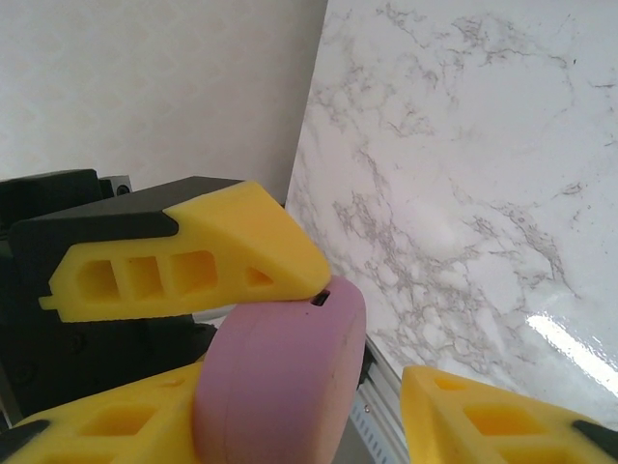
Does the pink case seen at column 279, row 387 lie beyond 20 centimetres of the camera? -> No.
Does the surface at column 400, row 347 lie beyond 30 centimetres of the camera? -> Yes.
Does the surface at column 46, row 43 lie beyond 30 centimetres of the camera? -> Yes.
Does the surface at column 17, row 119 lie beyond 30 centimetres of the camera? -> Yes.
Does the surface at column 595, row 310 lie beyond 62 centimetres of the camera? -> No.
